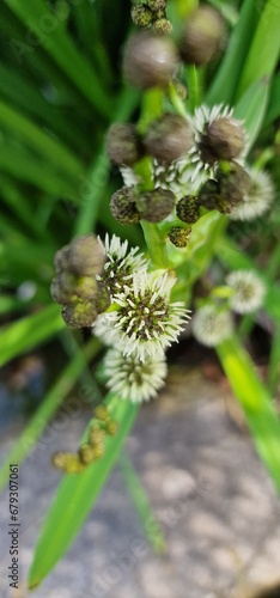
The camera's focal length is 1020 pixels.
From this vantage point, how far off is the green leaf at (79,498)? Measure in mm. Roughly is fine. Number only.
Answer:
282
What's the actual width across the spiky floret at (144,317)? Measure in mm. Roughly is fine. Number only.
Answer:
19
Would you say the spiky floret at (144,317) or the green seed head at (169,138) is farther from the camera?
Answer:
spiky floret
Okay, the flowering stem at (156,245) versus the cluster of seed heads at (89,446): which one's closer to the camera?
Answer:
flowering stem
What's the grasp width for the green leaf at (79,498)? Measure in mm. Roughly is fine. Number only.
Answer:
10
